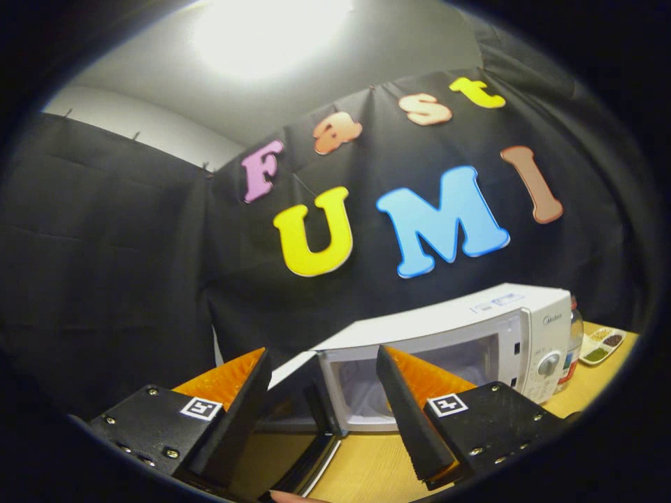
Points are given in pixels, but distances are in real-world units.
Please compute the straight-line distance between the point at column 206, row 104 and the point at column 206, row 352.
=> 210.9 centimeters.
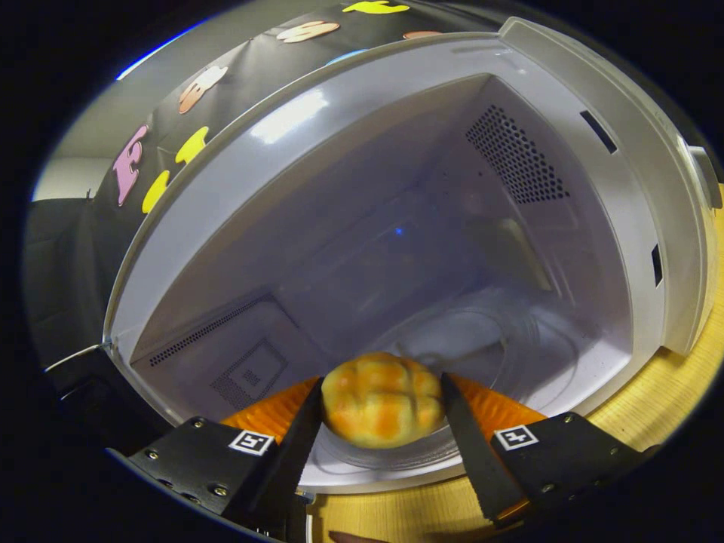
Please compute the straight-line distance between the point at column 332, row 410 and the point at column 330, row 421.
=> 0.9 centimeters.
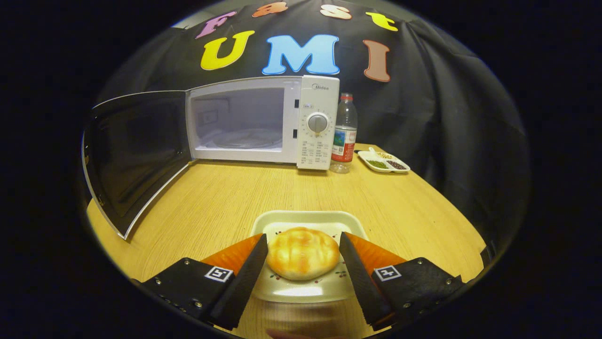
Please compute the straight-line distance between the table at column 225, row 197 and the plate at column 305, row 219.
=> 16.1 centimeters.
